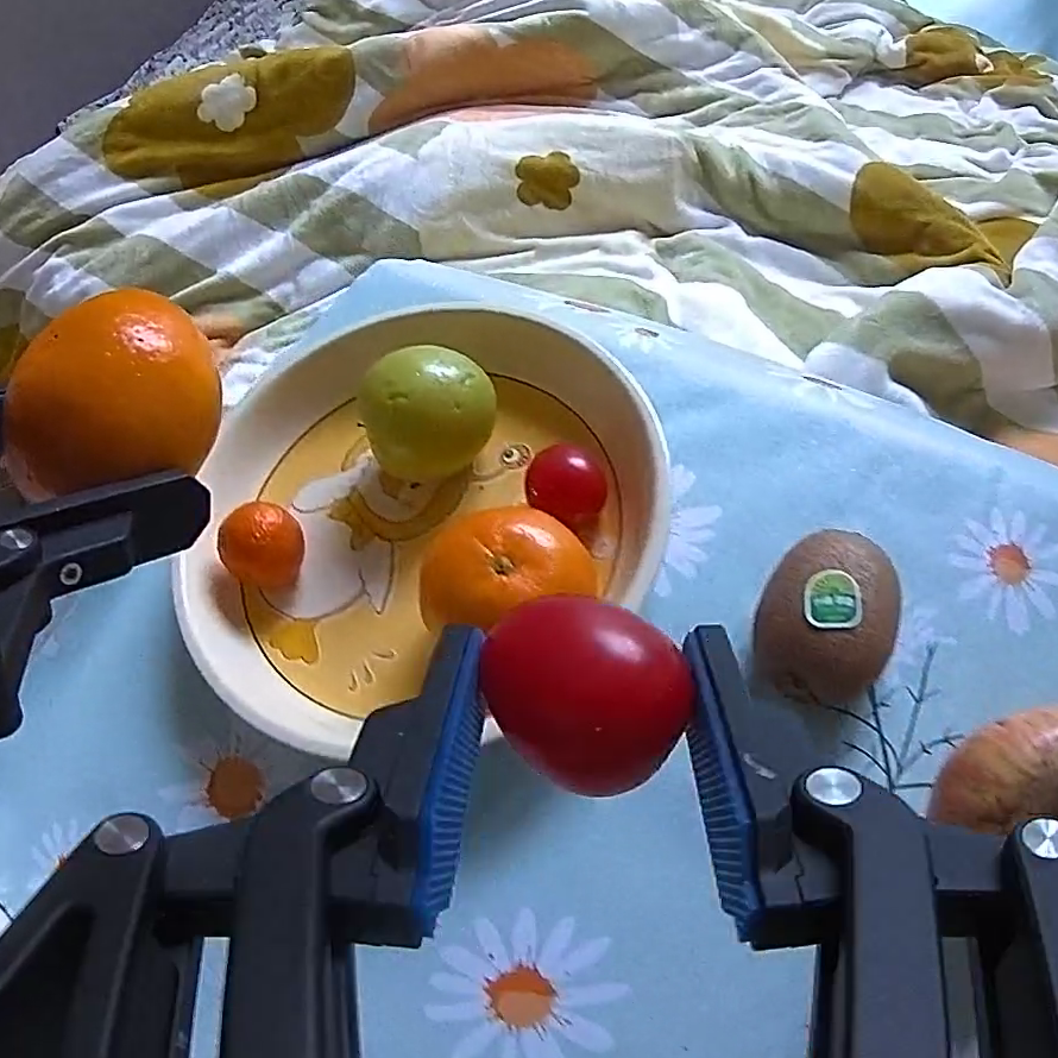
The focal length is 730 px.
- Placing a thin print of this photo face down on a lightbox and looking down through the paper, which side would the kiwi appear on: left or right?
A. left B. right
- A
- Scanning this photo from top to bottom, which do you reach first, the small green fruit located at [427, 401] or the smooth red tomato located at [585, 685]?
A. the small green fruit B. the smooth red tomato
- A
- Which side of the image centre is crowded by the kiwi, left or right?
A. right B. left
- A
